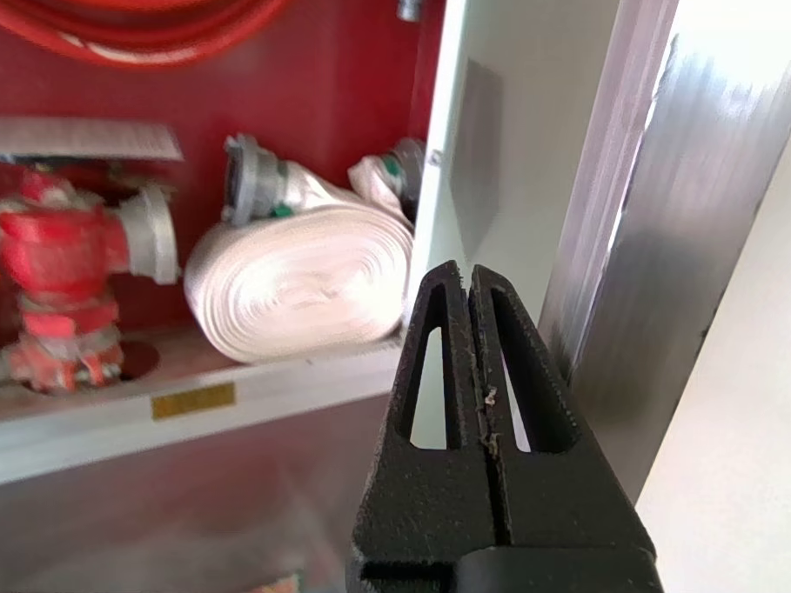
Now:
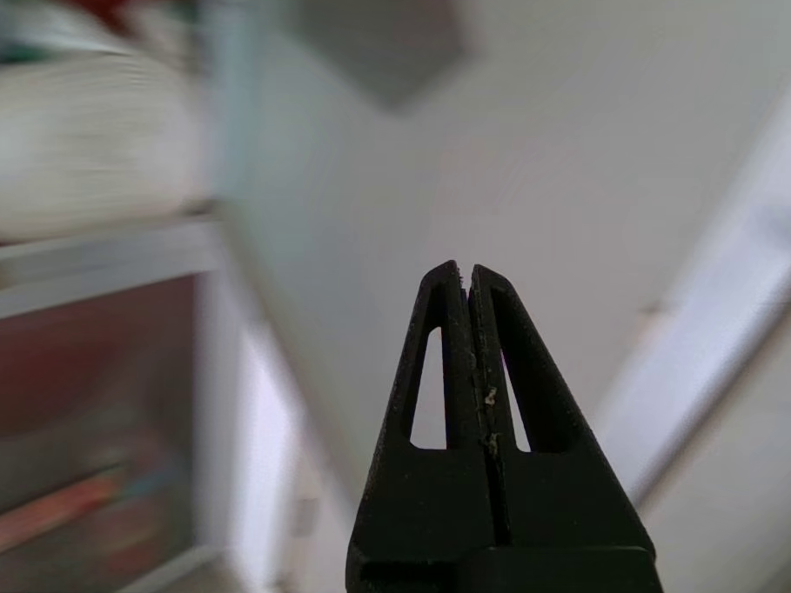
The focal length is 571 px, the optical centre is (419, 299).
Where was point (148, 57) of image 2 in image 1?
[368, 209]
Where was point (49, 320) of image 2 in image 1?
[264, 432]
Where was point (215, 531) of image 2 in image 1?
out of view
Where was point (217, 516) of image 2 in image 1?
out of view
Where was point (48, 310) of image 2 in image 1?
[264, 423]
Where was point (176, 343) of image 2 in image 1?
[361, 458]
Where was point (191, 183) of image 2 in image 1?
[389, 312]
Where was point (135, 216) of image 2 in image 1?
[340, 341]
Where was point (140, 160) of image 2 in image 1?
[349, 293]
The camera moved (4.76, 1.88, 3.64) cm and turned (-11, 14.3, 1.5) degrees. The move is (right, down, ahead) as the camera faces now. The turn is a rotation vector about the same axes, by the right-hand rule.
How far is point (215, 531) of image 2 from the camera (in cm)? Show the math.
Same point in image 1: out of view, so can't triangulate
Depth ≈ 114.5 cm
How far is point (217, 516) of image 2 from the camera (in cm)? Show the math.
Same point in image 1: out of view, so can't triangulate
Depth ≈ 112.4 cm
